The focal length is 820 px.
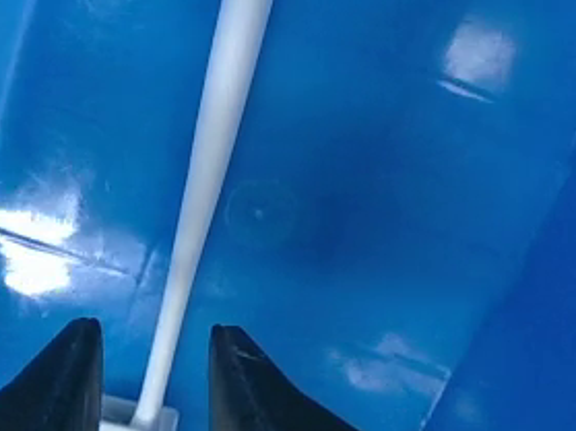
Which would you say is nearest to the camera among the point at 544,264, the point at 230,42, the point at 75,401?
the point at 75,401

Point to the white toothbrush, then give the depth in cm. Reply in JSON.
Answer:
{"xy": [234, 58], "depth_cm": 17.6}

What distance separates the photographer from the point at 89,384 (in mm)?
123

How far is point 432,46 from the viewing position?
0.610ft

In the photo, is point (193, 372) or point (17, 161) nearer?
point (17, 161)

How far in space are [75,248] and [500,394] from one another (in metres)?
0.105

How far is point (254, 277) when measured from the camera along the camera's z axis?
0.199 m

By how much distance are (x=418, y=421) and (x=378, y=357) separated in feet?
0.073

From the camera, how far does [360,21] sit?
0.182 m

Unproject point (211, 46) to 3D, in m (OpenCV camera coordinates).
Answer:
(-0.017, -0.037, 0.179)

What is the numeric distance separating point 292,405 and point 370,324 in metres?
0.107

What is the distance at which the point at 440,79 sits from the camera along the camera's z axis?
18.9 centimetres

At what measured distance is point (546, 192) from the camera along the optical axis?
0.200 m

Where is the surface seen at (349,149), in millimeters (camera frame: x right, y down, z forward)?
(14, -15, 192)

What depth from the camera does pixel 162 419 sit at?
0.202 m

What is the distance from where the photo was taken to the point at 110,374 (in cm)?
20.3

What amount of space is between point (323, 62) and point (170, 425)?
0.096 metres
